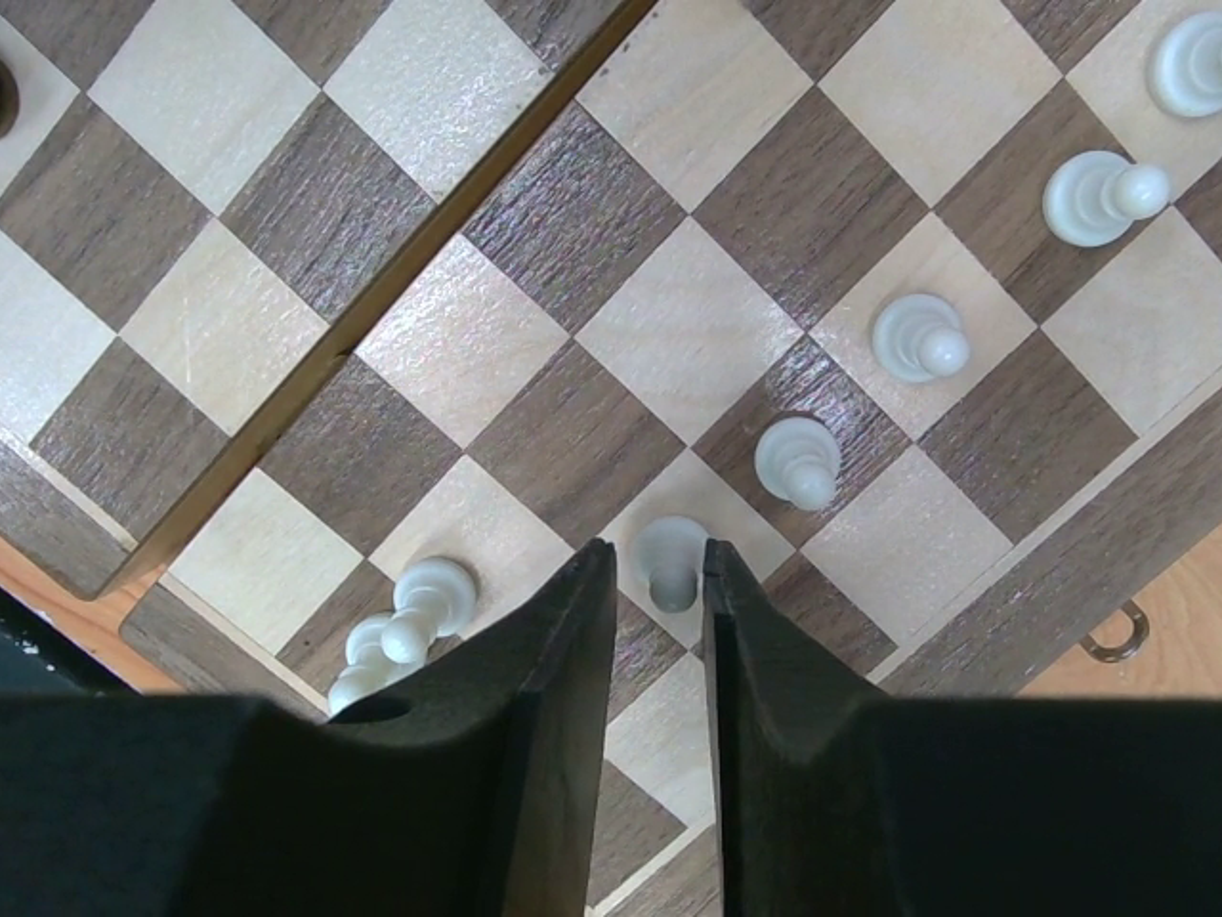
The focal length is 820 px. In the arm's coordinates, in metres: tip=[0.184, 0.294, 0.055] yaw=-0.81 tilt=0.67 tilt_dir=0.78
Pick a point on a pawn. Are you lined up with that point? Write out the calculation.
Pawn: at (1106, 191)
Going straight down, the gripper lands at: (661, 544)
Offset right in the image ≈ 0.071 m
Offset up in the image ≈ 0.063 m
Image right, in the arm's axes = (cos(yaw), sin(yaw)) = (cos(-0.81), sin(-0.81)) = (0.689, -0.724)
Image up, in the arm's axes = (-sin(yaw), cos(yaw)) = (0.724, 0.689)
Move = offset right × image right + offset up × image up = 0.071 × (0.689, -0.724) + 0.063 × (0.724, 0.689) = (0.095, -0.008) m
New position = tip + move = (0.184, 0.294) + (0.095, -0.008) = (0.279, 0.286) m
Length of the move = √(0.095² + (-0.008)²) = 0.095 m
Lined up (within 0.02 m)? 0.095 ≥ 0.02, so no
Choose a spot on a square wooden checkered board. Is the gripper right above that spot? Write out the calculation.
Square wooden checkered board: at (785, 172)
Going straight down, the gripper lands at: (661, 544)
Offset right in the image ≈ 0.022 m
Offset up in the image ≈ 0.068 m
Image right, in the arm's axes = (cos(yaw), sin(yaw)) = (cos(-0.81), sin(-0.81)) = (0.689, -0.724)
Image up, in the arm's axes = (-sin(yaw), cos(yaw)) = (0.724, 0.689)
Move = offset right × image right + offset up × image up = 0.022 × (0.689, -0.724) + 0.068 × (0.724, 0.689) = (0.064, 0.031) m
New position = tip + move = (0.184, 0.294) + (0.064, 0.031) = (0.248, 0.325) m
Length of the move = √(0.064² + 0.031²) = 0.071 m
Lined up (within 0.02 m)? 0.071 ≥ 0.02, so no
